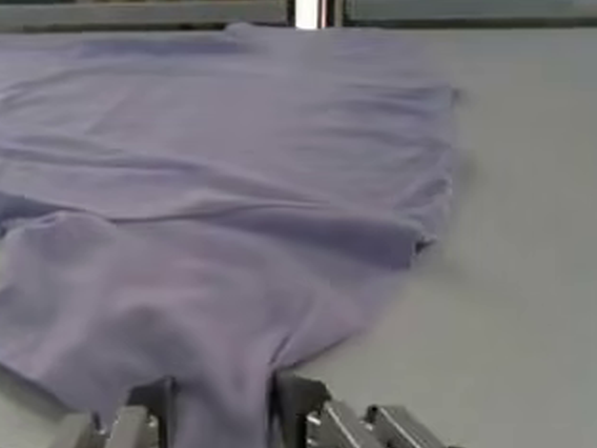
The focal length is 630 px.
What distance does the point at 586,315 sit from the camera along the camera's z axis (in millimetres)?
285

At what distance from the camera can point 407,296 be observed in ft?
0.97

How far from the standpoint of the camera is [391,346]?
0.879 feet

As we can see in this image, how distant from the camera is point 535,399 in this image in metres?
0.24

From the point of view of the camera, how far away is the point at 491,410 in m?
0.24

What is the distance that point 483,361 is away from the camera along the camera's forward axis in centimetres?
26.1

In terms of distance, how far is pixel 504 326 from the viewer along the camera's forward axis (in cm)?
28.0

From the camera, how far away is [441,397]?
0.802ft
